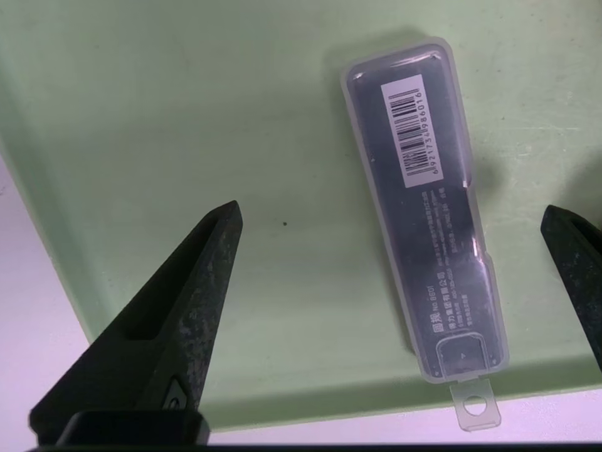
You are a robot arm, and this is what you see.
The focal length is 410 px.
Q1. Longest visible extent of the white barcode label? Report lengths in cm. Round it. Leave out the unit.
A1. 3

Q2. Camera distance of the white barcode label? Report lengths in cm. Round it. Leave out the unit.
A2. 13

